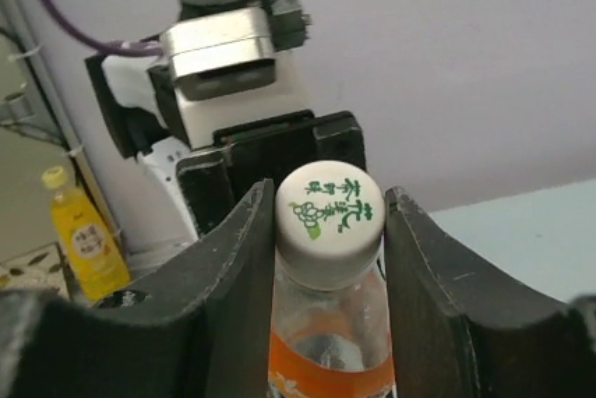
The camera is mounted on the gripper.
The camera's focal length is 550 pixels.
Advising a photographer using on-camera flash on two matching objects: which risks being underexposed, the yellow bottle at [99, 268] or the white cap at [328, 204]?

the yellow bottle

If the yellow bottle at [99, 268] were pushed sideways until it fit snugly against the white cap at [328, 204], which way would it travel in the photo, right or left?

right

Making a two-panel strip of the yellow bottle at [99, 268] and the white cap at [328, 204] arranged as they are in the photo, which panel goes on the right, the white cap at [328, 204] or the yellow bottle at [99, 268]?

the white cap

